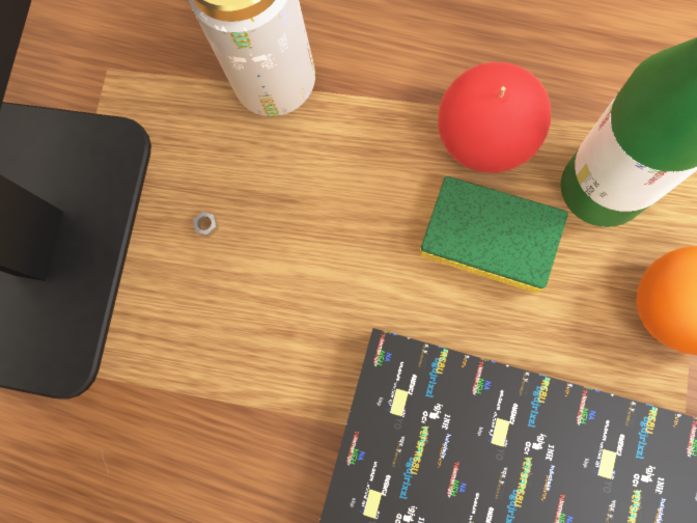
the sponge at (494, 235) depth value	462 mm
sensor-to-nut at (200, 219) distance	499 mm
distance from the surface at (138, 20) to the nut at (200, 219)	184 mm
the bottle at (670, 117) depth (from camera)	334 mm
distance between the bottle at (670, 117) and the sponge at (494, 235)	149 mm
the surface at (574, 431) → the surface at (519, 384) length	42 mm
